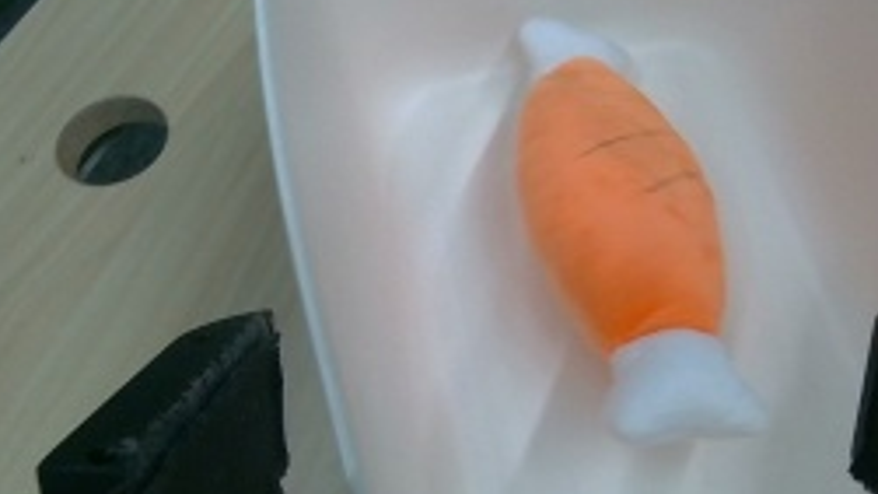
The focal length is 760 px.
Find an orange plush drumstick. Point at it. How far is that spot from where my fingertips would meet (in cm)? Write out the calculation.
Where the fingertips would meet: pixel (568, 359), depth ≈ 11.4 cm
Orange plush drumstick: pixel (613, 190), depth ≈ 25.3 cm
Ahead = object depth − fingertip depth = 25.3 − 11.4 = 13.9 cm
Right of the fingertips ≈ 2.7 cm
Down from the fingertips ≈ -4.7 cm
Total distance = √(ahead² + right² + down²) = √(13.9² + 2.7² + (-4.7)²) = 14.9 cm
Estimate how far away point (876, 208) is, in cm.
27.6
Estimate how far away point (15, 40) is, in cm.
35.6
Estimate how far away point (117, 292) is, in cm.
30.1
